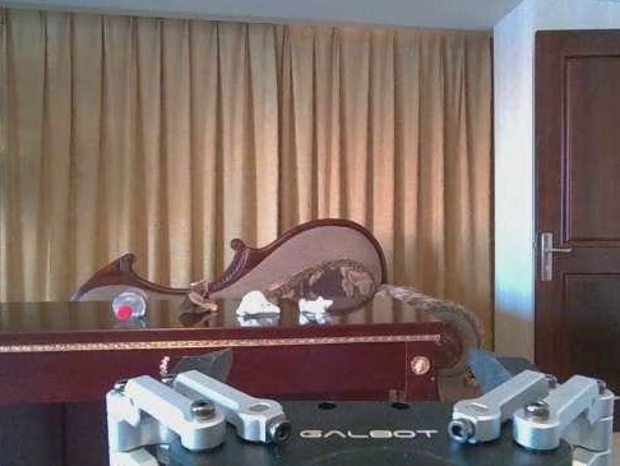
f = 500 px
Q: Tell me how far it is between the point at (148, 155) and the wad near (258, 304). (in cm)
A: That's roughly 225 cm.
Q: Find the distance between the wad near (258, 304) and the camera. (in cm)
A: Depth: 121 cm.
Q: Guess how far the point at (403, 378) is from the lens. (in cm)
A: I'd estimate 112 cm.
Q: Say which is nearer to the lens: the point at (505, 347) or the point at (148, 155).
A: The closer one is the point at (505, 347).
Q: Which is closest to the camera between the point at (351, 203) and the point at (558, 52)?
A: The point at (558, 52), I think.
